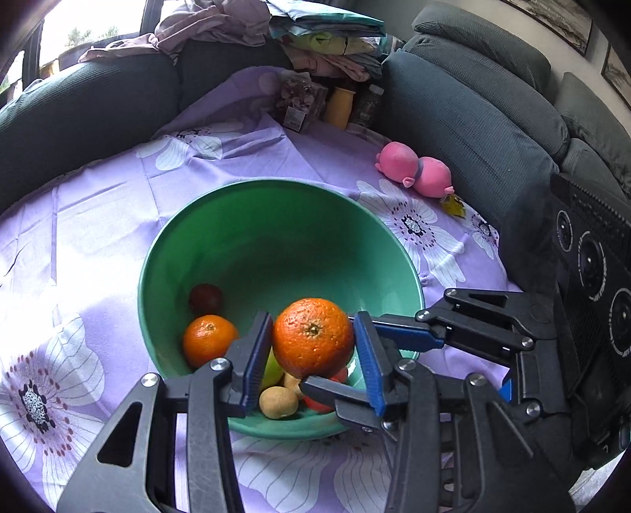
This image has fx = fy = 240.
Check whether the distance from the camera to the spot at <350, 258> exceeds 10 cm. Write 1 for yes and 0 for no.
1
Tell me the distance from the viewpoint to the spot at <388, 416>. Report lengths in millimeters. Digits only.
66
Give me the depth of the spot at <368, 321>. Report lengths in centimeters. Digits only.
10.9
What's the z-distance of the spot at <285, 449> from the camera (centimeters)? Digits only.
11.9
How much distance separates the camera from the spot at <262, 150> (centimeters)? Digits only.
37.4
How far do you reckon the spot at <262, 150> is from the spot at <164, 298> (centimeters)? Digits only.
30.6
